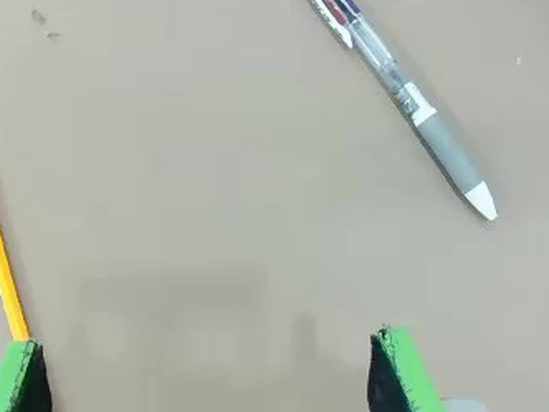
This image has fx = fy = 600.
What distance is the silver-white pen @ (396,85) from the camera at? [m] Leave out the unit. 0.248
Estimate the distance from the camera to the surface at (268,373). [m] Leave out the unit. 0.246
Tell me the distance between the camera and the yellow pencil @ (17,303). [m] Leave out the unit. 0.245
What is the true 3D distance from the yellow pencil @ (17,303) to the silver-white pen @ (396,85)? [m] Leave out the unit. 0.190
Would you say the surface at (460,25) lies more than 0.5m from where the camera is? no
